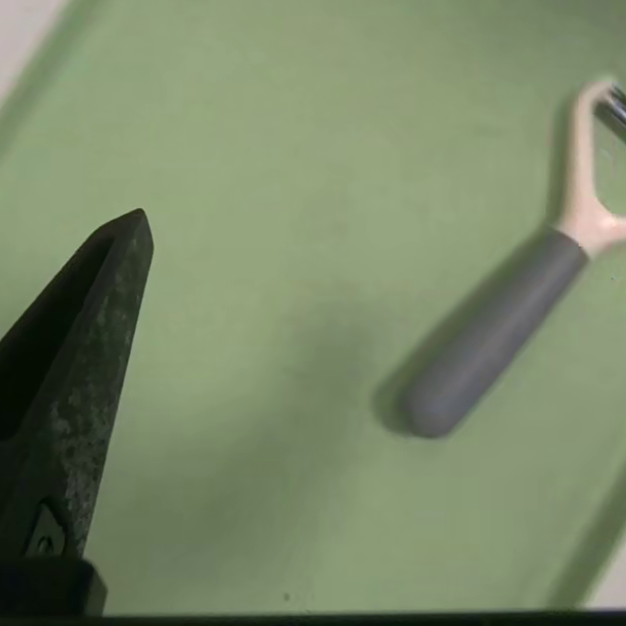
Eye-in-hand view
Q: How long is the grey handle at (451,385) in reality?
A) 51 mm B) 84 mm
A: B)
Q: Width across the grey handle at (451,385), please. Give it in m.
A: 0.019 m.
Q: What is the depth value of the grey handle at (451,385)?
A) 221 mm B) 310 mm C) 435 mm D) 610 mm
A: A)
